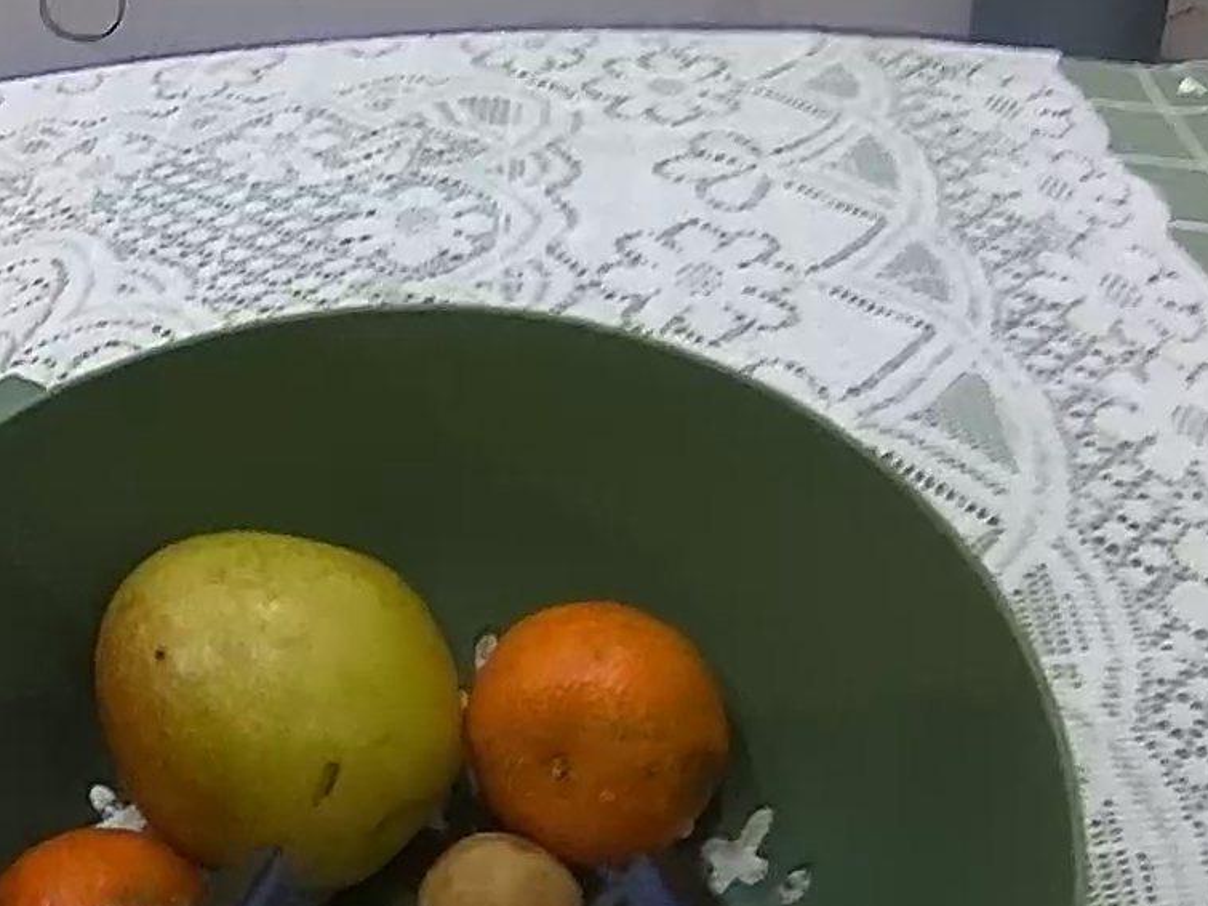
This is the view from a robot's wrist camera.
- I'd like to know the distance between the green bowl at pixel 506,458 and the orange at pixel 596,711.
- roughly 5.1 centimetres
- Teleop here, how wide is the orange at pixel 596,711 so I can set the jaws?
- roughly 4.6 centimetres
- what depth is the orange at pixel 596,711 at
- roughly 20.0 centimetres
